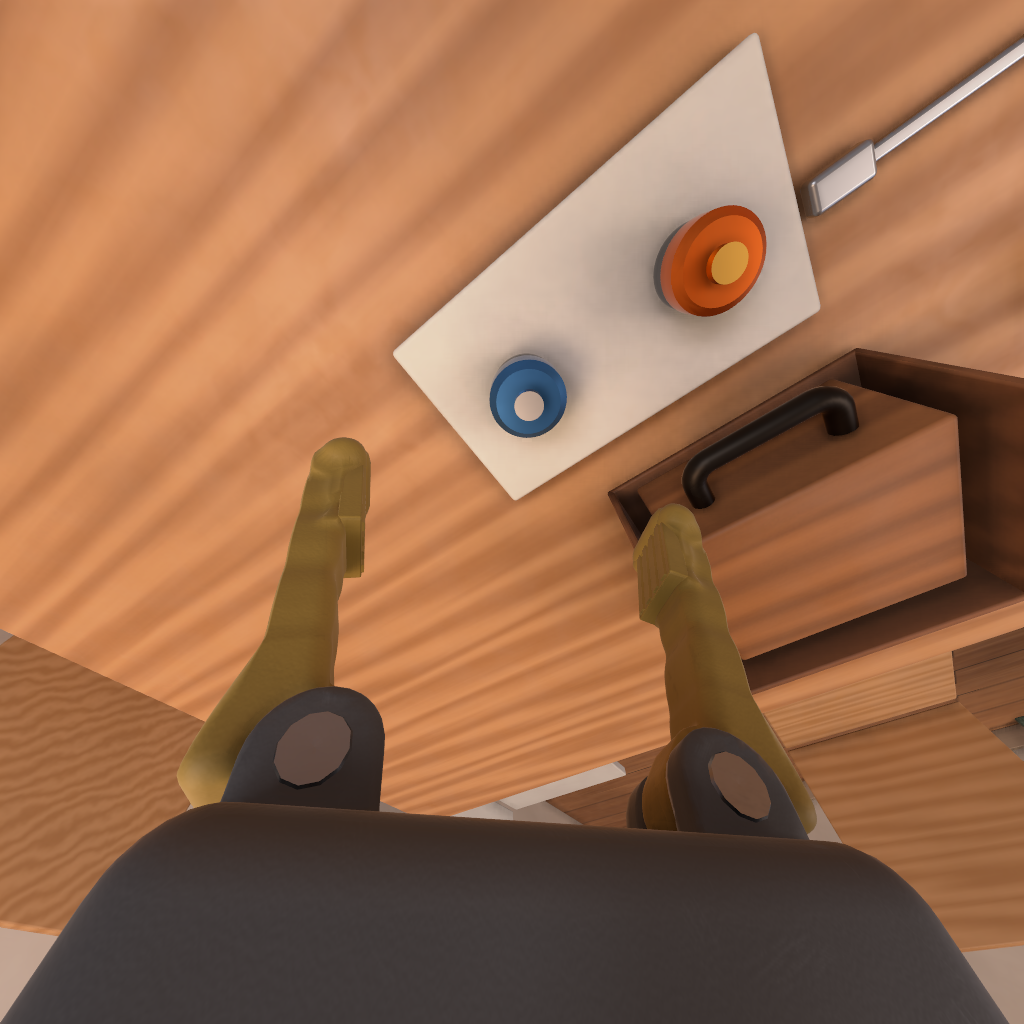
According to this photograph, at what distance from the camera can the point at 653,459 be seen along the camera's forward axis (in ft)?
0.89

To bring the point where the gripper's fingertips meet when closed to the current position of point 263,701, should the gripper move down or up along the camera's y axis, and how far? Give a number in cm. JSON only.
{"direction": "down", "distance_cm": 3.1}

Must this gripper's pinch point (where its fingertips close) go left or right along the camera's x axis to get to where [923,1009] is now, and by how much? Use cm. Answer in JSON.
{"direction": "right", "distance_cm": 3.7}

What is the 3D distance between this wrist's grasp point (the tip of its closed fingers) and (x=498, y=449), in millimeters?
125

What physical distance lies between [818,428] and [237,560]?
441 millimetres

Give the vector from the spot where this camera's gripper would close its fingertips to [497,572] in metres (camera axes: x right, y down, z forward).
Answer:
(-0.014, 0.057, 0.194)

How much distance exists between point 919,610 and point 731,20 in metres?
0.34

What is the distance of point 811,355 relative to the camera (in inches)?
9.26

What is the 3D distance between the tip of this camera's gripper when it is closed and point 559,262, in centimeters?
14.8

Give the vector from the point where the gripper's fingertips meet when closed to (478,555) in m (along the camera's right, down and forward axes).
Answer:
(-0.030, 0.041, 0.183)

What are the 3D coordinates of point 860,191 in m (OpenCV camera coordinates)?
(0.184, -0.169, 0.192)

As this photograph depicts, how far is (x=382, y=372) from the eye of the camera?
0.778 ft

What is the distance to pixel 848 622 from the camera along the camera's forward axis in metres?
0.26

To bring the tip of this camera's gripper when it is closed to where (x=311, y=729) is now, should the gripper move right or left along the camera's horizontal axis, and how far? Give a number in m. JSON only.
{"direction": "left", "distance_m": 0.028}

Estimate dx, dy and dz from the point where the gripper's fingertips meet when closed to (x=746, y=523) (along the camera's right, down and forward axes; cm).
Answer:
(12.9, 0.9, 6.5)

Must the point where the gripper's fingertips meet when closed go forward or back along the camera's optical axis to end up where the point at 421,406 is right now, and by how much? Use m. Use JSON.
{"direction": "forward", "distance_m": 0.113}

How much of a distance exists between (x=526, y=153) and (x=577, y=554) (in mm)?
261

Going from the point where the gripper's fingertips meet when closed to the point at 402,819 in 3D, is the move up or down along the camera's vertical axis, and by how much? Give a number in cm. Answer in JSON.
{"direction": "down", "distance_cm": 3.5}

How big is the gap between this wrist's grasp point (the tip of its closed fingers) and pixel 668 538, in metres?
0.06

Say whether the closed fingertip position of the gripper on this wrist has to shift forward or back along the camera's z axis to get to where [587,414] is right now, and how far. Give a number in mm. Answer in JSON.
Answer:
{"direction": "forward", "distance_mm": 106}
